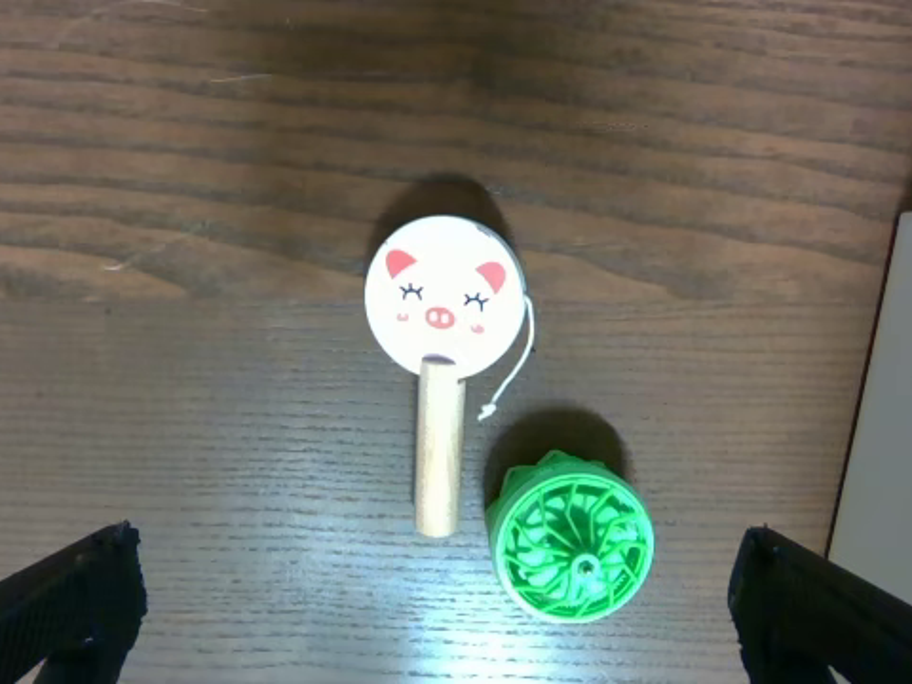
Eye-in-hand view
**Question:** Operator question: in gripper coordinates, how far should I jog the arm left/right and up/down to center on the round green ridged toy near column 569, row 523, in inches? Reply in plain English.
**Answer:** To center the round green ridged toy near column 569, row 523 on the tool axis, the gripper moves 1.7 in to the right and 2.4 in down.

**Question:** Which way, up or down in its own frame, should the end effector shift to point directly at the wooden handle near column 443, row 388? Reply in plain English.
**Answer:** To aim directly at the wooden handle near column 443, row 388, the end effector must shift, in its own frame, down.

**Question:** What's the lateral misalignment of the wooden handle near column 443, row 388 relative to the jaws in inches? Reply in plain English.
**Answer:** Roughly 0.2 in to the right.

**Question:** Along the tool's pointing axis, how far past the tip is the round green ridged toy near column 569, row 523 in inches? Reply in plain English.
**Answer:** Roughly 3.0 in ahead of the tips.

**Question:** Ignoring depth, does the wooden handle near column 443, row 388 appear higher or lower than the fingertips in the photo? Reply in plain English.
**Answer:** The wooden handle near column 443, row 388 is higher in the photo.

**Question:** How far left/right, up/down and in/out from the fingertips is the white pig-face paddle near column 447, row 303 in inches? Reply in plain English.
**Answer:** Roughly 0.3 in to the right, 0.0 in up and 4.1 in forward.

